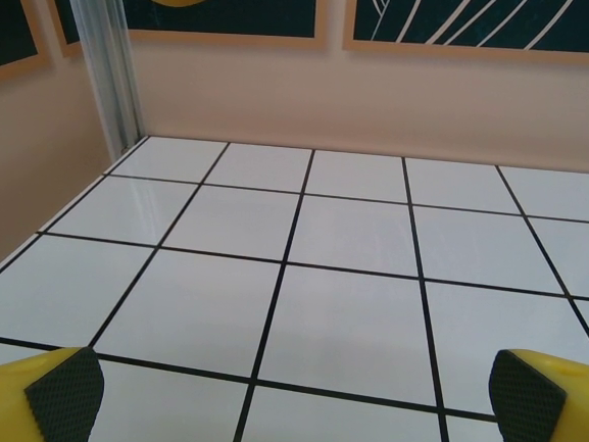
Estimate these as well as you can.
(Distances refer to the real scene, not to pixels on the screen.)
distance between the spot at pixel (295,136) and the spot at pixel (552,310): 13.0 in
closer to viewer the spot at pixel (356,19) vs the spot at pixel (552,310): The spot at pixel (552,310)
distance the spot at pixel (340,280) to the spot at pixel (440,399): 4.0 in
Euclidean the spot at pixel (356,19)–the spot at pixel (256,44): 4.4 in
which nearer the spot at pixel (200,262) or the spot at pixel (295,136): The spot at pixel (200,262)
